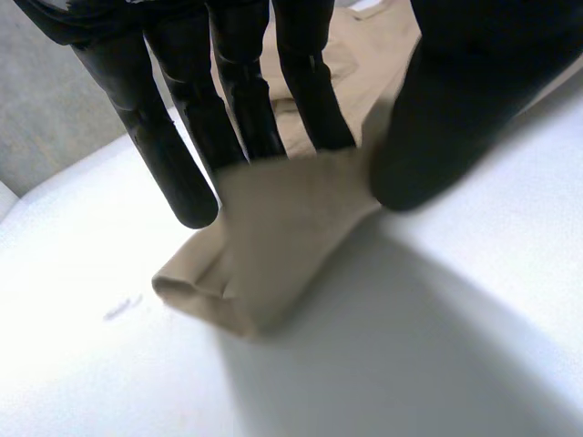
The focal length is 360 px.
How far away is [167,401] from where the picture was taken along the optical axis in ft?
0.649

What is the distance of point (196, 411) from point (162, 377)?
37 millimetres

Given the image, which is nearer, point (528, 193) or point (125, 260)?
point (528, 193)

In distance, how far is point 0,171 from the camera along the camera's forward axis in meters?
0.654

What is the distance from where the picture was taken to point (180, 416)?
0.617ft

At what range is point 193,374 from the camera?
0.667 feet

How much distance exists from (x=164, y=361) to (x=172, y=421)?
41 mm

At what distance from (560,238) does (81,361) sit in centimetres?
31.0

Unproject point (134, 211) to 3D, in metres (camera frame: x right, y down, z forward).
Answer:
(-0.183, -0.011, 0.413)

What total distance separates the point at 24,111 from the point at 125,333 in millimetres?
585

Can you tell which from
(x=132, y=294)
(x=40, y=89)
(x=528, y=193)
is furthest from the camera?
(x=40, y=89)

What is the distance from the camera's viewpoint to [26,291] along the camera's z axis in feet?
1.201

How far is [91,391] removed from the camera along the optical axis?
0.740 ft

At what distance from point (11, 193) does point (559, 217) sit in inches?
31.95

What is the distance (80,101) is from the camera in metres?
0.649

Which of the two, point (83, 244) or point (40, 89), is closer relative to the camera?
point (83, 244)

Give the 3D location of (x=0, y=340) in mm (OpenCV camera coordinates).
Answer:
(-258, 106, 314)

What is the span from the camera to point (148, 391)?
209 millimetres

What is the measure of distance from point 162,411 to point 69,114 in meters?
0.644

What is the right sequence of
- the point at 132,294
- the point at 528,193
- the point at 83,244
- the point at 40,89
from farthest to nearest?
1. the point at 40,89
2. the point at 83,244
3. the point at 132,294
4. the point at 528,193

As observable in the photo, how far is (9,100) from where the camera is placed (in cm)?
61.4

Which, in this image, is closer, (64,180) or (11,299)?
(11,299)

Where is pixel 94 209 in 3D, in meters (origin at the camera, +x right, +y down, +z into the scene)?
(-0.261, -0.015, 0.468)
